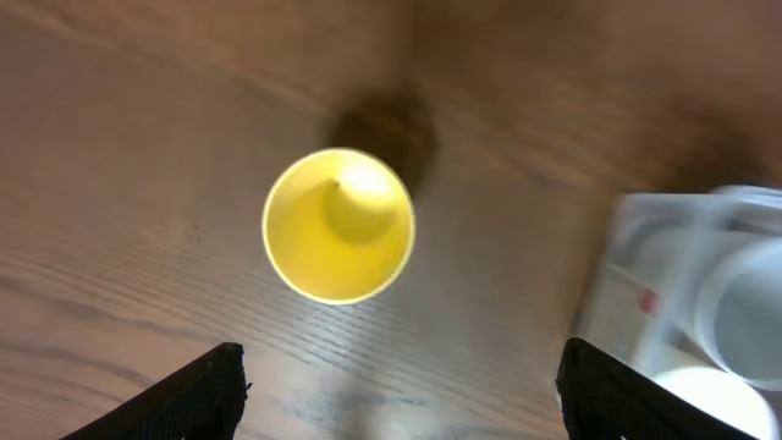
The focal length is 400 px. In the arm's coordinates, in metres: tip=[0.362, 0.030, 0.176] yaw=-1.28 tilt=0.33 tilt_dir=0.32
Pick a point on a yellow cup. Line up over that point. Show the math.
Yellow cup: pixel (340, 225)
Where the gripper would land: (395, 256)
Gap right in the picture ≈ -0.039 m
Gap up in the picture ≈ 0.005 m
Picture right, in the arm's axes = (cos(yaw), sin(yaw)) = (cos(-1.28), sin(-1.28)) = (0.287, -0.958)
Picture up, in the arm's axes = (-sin(yaw), cos(yaw)) = (0.958, 0.287)
Move = gap right × picture right + gap up × picture up = -0.039 × (0.287, -0.958) + 0.005 × (0.958, 0.287) = (-0.006, 0.039) m
Target = tip + move = (0.362, 0.030) + (-0.006, 0.039) = (0.356, 0.069) m
Length of the move = √((-0.006)² + 0.039²) = 0.039 m
Already lined up (within 0.02 m)? 0.039 ≥ 0.02, so no
